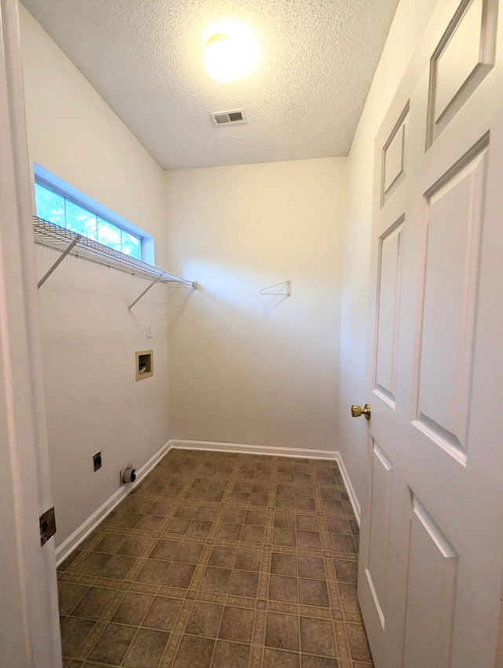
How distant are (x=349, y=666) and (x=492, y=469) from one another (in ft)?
3.96

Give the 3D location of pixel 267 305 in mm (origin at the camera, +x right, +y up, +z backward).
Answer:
(155, 284, -2457)

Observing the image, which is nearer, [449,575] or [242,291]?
[449,575]

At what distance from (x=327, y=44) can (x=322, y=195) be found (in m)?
1.05

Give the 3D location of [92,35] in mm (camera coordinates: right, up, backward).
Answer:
(-836, 1566, -1303)

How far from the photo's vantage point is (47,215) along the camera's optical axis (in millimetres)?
1392

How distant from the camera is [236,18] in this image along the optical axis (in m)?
1.22

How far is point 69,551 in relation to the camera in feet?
4.71

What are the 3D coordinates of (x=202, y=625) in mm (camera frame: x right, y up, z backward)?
(-216, -1287, -1094)

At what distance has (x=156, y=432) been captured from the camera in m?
2.40

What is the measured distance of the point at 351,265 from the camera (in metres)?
2.01

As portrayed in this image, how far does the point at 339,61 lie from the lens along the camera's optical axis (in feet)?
4.68

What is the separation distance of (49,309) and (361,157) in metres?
2.22

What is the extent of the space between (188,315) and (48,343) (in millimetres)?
1353

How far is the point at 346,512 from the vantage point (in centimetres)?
175

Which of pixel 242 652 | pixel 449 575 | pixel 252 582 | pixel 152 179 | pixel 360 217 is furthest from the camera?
pixel 152 179

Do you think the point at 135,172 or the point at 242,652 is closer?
the point at 242,652

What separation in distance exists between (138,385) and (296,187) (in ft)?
7.51

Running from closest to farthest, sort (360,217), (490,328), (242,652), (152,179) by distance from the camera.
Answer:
(490,328), (242,652), (360,217), (152,179)

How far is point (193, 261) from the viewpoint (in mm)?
2519

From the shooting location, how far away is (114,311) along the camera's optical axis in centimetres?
181

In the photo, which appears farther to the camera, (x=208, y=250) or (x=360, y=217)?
(x=208, y=250)

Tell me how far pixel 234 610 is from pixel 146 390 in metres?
1.57
